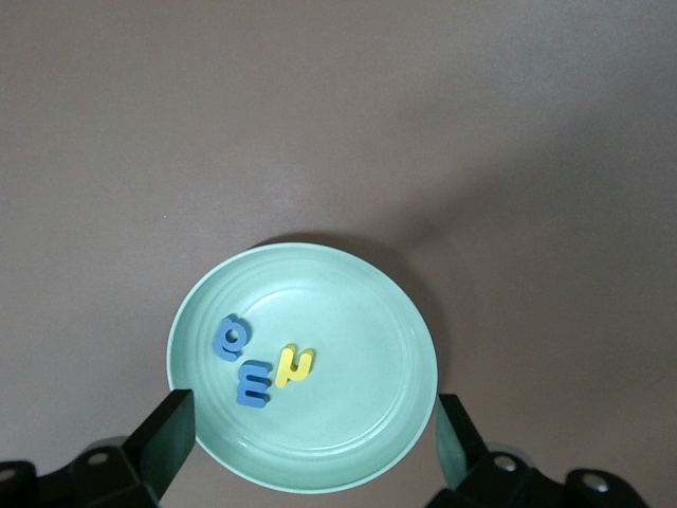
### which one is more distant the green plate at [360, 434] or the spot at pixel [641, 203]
green plate at [360, 434]

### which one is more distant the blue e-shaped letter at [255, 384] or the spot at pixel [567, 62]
blue e-shaped letter at [255, 384]

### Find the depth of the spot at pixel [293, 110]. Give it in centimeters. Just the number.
29

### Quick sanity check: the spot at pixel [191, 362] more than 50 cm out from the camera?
no

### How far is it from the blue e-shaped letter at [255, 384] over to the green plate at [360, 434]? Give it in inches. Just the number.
4

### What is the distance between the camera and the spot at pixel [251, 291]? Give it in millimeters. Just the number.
309

